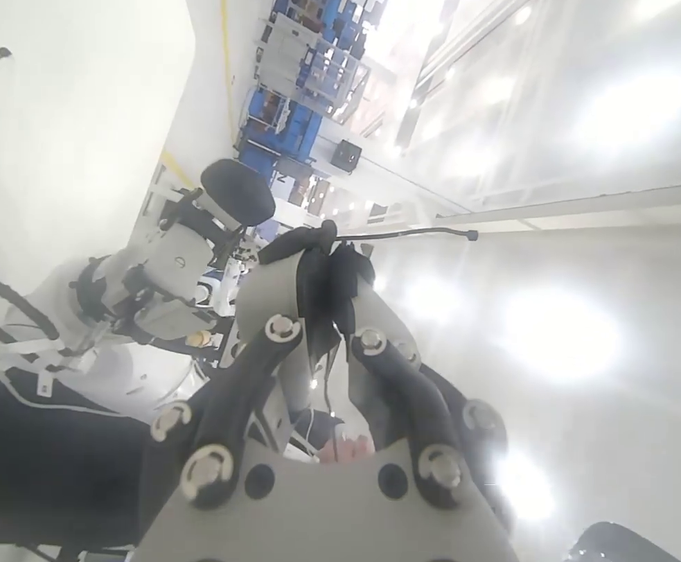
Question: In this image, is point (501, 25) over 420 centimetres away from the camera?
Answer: Yes

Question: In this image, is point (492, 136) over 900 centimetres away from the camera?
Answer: No

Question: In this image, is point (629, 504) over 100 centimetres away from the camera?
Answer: Yes

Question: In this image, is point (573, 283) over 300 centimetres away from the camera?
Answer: Yes

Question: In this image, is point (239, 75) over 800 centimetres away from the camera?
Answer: No

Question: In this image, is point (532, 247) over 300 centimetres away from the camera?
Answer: Yes

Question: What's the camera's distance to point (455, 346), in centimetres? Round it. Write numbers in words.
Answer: Five hundred sixty-four centimetres

